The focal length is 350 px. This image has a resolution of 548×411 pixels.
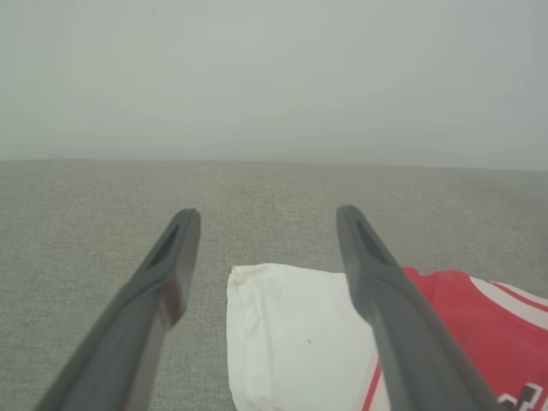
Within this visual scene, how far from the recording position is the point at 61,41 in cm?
52.4

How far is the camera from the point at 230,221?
0.343 m

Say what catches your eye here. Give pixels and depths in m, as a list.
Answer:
- garment (300, 344): 0.235 m

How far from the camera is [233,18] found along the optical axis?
1.719ft

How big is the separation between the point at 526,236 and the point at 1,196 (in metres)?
0.559

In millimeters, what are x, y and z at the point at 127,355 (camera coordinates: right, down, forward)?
(-27, 27, 63)

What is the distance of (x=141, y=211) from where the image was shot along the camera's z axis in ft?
1.154

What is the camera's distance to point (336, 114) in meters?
0.623

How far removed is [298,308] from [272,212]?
0.408 feet

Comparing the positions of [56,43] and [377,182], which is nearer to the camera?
[377,182]

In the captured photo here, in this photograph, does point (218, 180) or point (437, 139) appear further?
point (437, 139)

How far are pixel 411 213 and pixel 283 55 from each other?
34.5 centimetres

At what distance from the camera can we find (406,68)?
0.586 meters

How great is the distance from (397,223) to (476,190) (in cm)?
15.7

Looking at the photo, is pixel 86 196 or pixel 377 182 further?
pixel 377 182

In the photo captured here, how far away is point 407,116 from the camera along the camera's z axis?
0.634 metres

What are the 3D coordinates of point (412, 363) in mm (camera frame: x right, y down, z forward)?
(25, 28, 61)

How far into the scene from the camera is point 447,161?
0.695 m
